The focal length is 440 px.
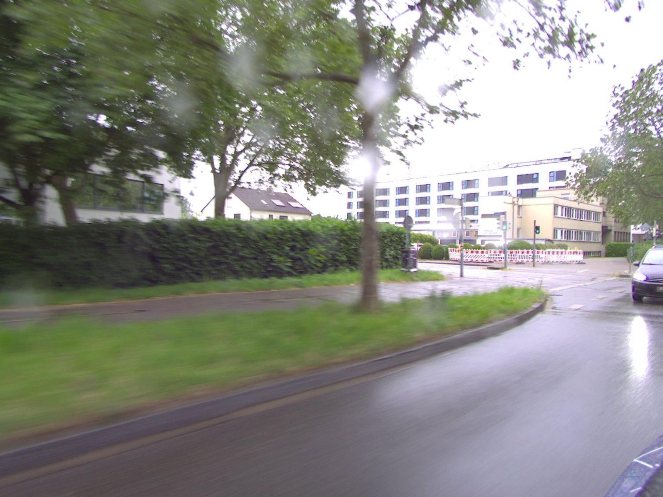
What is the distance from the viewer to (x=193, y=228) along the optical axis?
15.5 metres

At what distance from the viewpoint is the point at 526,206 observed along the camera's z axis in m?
56.8

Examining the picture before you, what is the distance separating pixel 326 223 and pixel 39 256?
11130 millimetres

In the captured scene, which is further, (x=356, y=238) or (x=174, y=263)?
(x=356, y=238)

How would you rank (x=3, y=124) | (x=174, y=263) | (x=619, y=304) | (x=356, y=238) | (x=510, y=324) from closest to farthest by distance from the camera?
(x=510, y=324)
(x=3, y=124)
(x=619, y=304)
(x=174, y=263)
(x=356, y=238)

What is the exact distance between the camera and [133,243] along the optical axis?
14235mm

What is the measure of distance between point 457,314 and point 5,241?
39.1 feet

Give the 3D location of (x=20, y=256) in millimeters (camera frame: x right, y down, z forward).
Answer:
(-8861, 228, 11774)

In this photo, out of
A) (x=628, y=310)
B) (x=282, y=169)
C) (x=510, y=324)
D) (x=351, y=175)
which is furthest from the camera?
(x=282, y=169)

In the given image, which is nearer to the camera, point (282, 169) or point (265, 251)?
point (265, 251)

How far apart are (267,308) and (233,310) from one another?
0.98 m

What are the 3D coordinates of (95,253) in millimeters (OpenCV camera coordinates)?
(-7325, 144, 13007)

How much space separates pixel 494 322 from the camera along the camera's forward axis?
846cm

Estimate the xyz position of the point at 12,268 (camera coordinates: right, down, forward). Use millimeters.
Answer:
(-8951, 538, 11601)

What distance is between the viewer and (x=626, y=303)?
12670mm

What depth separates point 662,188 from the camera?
153 feet

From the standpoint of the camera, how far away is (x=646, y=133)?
39.9m

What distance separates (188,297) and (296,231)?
758cm

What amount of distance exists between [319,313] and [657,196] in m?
46.2

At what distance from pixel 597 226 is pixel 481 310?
66.3m

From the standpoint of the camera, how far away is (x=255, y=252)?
16871mm

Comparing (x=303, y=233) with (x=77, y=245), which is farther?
(x=303, y=233)

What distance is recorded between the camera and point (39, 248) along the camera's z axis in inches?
470
